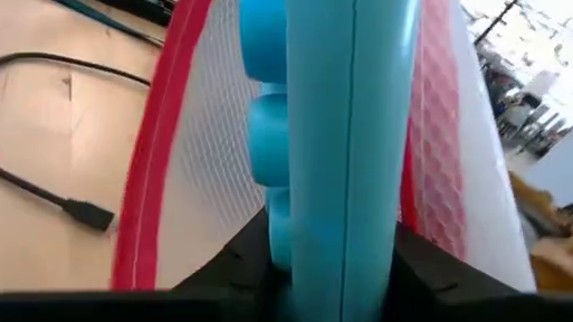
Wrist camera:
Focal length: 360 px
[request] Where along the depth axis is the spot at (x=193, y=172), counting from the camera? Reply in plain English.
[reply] 0.5 feet or so.
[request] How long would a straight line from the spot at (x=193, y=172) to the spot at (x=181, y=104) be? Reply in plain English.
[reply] roughly 0.1 feet
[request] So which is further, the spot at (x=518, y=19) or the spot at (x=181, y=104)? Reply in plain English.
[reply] The spot at (x=518, y=19) is farther.
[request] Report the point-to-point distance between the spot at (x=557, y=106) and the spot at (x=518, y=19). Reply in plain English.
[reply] Looks like 3.1 feet.
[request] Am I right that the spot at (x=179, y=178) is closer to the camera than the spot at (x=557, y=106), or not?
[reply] yes
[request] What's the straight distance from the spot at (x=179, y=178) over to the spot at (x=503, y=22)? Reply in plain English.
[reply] Approximately 14.1 feet.
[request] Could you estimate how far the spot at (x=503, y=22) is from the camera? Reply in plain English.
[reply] Depth: 11.7 feet.
